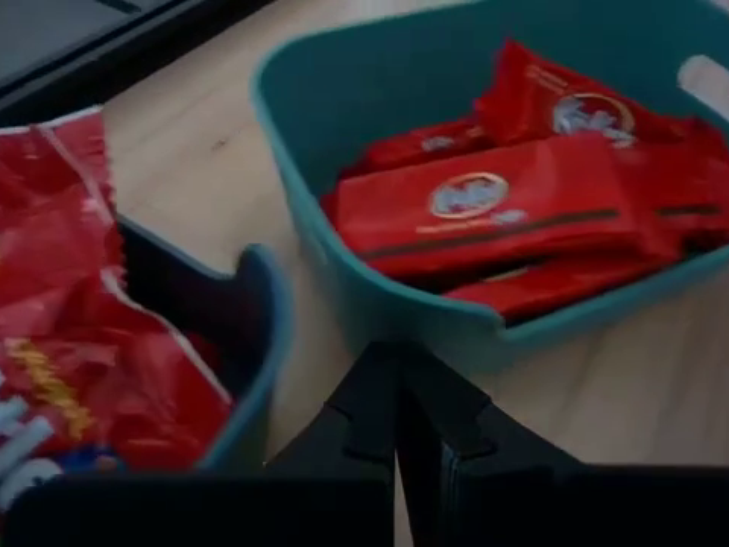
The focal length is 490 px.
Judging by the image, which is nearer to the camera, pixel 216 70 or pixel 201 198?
pixel 201 198

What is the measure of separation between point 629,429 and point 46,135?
0.163 metres

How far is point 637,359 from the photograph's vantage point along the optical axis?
15.2cm

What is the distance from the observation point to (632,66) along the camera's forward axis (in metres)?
0.182

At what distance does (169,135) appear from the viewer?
0.207m

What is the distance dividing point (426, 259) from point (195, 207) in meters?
0.100

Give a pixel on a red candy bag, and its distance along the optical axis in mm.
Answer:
(2, 379), 80 mm

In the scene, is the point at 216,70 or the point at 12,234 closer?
the point at 12,234

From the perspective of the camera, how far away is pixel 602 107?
0.493ft

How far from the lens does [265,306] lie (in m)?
0.099

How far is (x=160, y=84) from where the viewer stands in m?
0.229

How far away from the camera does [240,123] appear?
0.213 m

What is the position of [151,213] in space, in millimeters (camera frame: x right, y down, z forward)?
(-80, -22, 179)

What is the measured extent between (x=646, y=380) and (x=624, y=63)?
11.4 centimetres

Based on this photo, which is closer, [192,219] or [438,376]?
[438,376]

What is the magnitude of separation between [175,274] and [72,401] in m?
0.042

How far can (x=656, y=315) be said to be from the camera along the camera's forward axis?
6.38 inches

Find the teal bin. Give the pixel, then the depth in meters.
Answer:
(351,105), 0.162 meters

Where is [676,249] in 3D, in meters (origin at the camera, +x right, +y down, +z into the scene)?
(0.078, -0.006, 0.126)
